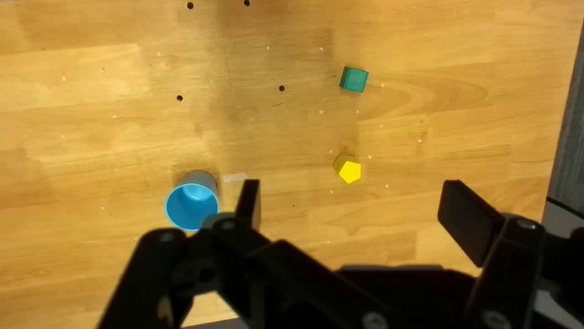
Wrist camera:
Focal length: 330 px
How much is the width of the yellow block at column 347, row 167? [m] 0.051
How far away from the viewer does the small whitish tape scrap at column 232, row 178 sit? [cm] 57.1
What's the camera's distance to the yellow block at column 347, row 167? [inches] 22.0
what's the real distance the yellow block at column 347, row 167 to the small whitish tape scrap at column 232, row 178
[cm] 19.7
